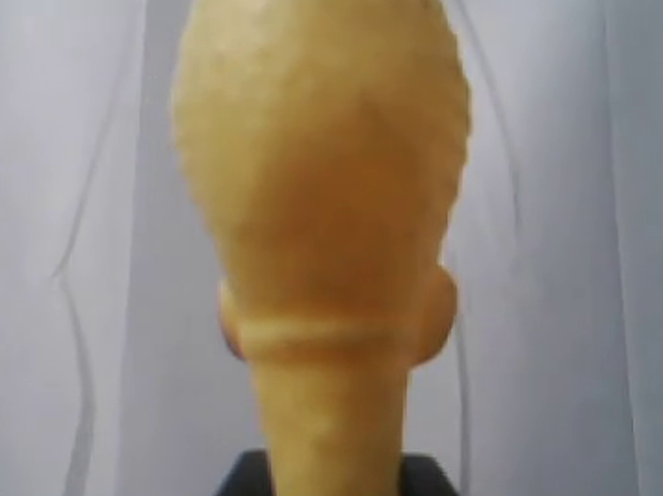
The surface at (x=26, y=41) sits 43 centimeters from the camera.
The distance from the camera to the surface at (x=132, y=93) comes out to 43 centimeters.
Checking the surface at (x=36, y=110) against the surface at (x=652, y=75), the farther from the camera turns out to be the surface at (x=652, y=75).
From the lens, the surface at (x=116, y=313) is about 40 centimeters away.
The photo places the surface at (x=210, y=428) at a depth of 39 centimeters.
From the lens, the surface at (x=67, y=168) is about 41 centimeters away.
